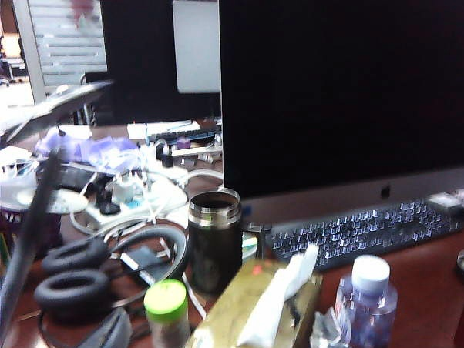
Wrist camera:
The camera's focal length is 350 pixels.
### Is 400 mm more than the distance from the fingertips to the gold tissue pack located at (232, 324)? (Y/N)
Y

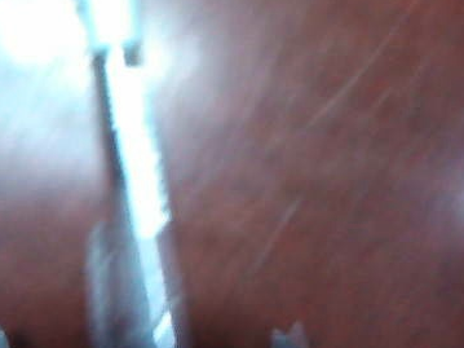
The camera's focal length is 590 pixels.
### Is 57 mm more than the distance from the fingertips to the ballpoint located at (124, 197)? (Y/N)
Y

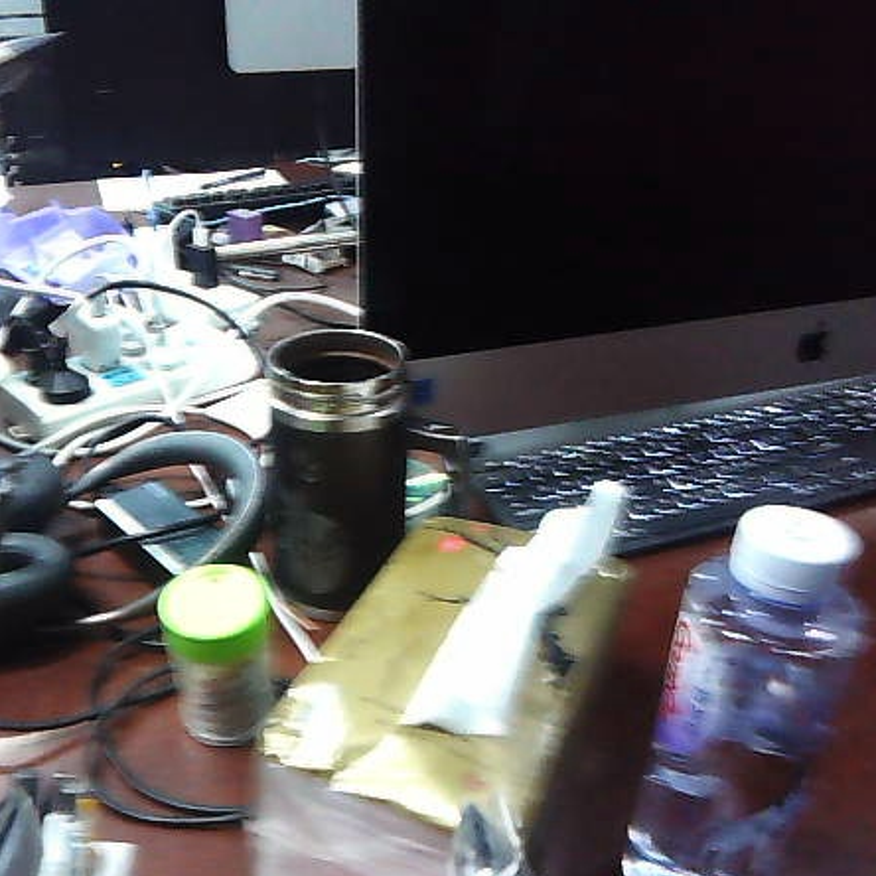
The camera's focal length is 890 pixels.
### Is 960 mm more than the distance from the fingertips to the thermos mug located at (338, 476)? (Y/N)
Y

